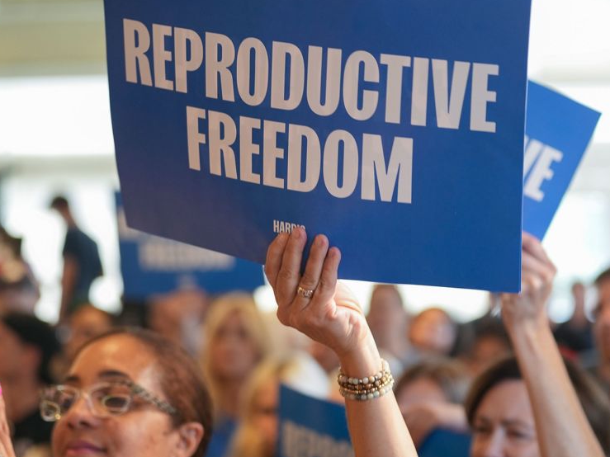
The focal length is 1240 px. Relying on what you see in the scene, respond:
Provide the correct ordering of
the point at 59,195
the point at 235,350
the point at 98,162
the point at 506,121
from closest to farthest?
1. the point at 506,121
2. the point at 235,350
3. the point at 59,195
4. the point at 98,162

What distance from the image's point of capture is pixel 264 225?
164 centimetres

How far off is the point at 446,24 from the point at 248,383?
364 centimetres

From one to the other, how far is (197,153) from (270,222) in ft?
0.47

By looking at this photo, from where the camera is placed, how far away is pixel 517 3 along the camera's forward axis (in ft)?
4.80

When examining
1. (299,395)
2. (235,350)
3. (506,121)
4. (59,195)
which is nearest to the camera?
(506,121)

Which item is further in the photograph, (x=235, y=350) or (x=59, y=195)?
(x=59, y=195)

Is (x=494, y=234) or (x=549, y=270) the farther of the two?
(x=549, y=270)

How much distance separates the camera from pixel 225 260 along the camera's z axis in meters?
5.41

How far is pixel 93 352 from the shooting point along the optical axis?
2335 millimetres

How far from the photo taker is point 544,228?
2.23 m

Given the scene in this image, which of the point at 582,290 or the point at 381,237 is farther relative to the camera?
the point at 582,290

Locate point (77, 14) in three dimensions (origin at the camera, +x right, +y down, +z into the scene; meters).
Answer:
(-1.51, -1.42, 8.34)

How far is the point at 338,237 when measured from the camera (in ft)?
5.29

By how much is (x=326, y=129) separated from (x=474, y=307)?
11.2 m

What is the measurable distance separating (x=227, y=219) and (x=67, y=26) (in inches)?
291

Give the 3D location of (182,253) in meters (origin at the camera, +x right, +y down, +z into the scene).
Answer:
(-0.52, 0.11, 5.36)

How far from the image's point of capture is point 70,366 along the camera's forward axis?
240 centimetres

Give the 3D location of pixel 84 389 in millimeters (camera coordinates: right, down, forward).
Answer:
(-399, 292, 2260)

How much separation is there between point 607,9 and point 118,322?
15.7ft

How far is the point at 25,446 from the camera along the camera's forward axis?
12.5ft

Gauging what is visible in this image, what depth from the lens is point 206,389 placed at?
243 cm

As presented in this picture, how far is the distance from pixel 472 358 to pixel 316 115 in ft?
11.5
